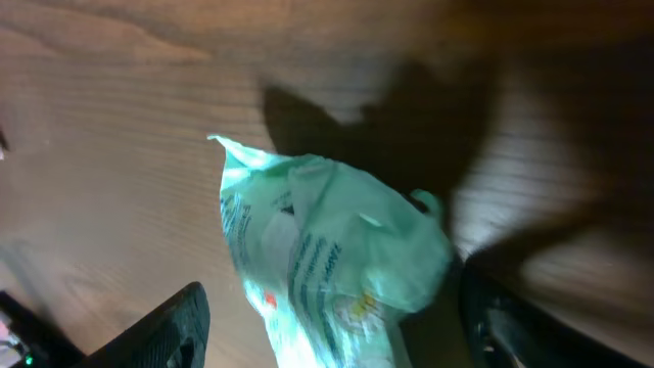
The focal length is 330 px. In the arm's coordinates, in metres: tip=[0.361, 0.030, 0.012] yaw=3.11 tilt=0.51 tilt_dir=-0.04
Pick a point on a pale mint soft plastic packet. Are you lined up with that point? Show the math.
Pale mint soft plastic packet: at (341, 255)
Going straight down, the gripper lands at: (359, 257)
Gap right in the picture: about 0.009 m, after correcting for the viewing angle (in raw pixels, the point is left of the landing spot)
Gap up in the picture: about 0.026 m
Picture right, in the arm's axes = (cos(yaw), sin(yaw)) = (cos(3.11), sin(3.11)) = (-1.000, 0.032)
Picture up, in the arm's axes = (-sin(yaw), cos(yaw)) = (-0.032, -1.000)
Move = gap right * picture right + gap up * picture up = 0.009 * (-1.000, 0.032) + 0.026 * (-0.032, -1.000) = (-0.010, -0.026) m
New position = tip + move = (0.361, 0.030) + (-0.010, -0.026) = (0.351, 0.004) m
Length of the move = sqrt((-0.010)^2 + (-0.026)^2) = 0.028 m
Lined up (within 0.02 m)? 0.028 >= 0.02, so no
